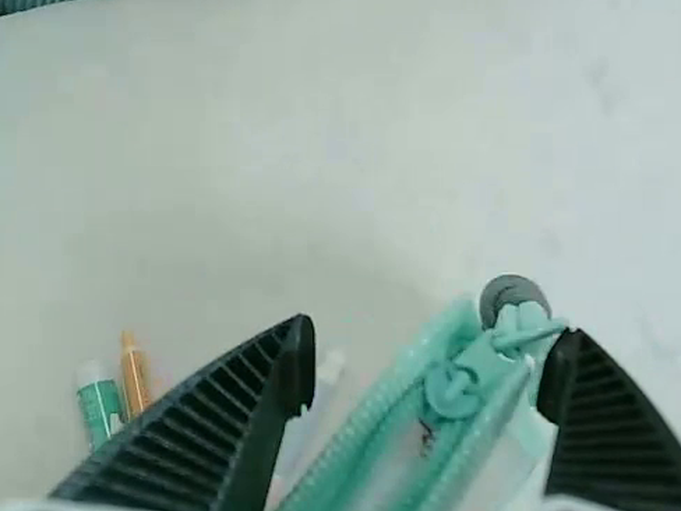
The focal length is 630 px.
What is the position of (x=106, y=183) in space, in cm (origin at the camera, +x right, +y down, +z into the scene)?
(-13.8, -4.2, 37.1)

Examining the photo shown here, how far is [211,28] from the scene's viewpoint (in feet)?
1.226

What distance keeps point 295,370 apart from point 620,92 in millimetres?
254

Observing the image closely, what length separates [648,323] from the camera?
11.23 inches

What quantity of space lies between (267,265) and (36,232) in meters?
0.149

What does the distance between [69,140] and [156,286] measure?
114mm

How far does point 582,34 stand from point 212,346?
24.9 centimetres

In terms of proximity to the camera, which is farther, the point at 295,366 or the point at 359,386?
the point at 359,386

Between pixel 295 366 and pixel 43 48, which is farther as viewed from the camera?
pixel 43 48

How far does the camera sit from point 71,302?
361 millimetres

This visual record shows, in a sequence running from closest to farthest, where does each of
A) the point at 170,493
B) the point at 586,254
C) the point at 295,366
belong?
the point at 170,493, the point at 295,366, the point at 586,254

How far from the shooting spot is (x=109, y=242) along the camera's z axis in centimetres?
36.3

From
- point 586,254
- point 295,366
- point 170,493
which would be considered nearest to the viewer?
point 170,493

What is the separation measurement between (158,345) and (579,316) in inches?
8.45

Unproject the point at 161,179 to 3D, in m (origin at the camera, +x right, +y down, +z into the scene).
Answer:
(-0.103, -0.044, 0.363)

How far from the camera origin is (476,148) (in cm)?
32.0

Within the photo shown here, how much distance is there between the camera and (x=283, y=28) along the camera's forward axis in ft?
1.185

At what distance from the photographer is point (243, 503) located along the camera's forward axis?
0.097 m

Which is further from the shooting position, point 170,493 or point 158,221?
point 158,221

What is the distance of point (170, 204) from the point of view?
1.174ft

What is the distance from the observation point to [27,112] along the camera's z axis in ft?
1.298

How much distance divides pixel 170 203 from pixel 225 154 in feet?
0.137

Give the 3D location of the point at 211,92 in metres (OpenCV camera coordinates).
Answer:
(-0.075, -0.095, 0.365)
